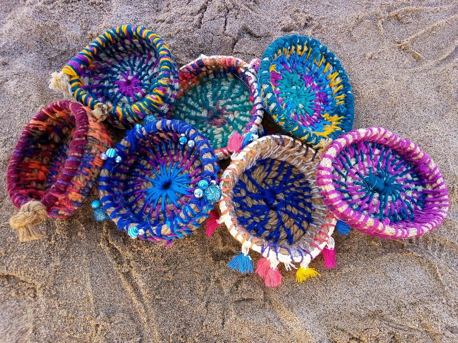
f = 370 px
Point 287,15 sits 54.6 centimetres from the camera.
From where the picture was taken, the pink tassel at 268,273 is about 40.1 centimetres away.
The distance between the lens and the blue woven basket at 160,181 is 44.3 centimetres.
The real-world distance between the pink tassel at 268,273 and the blue woven basket at 160,181 is approximately 16.5 centimetres.
The woven basket at 275,207 appears at a camera distance of 45.5 centimetres.
Point 154,186 appears at a camera distance of 44.4 centimetres.
The distance separating the woven basket at 275,207 and point 154,186 is roughly 15.0 centimetres.
